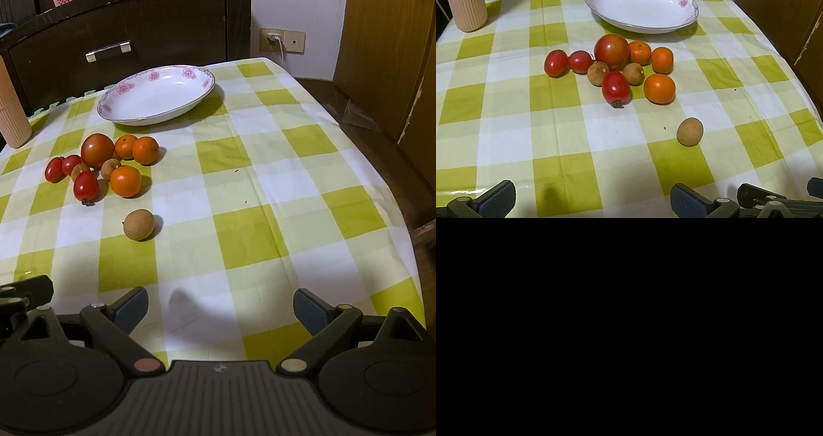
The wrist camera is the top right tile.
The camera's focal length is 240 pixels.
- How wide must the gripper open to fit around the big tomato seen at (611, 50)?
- Best guess: 0.044 m.
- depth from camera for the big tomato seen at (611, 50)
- 0.265 m.
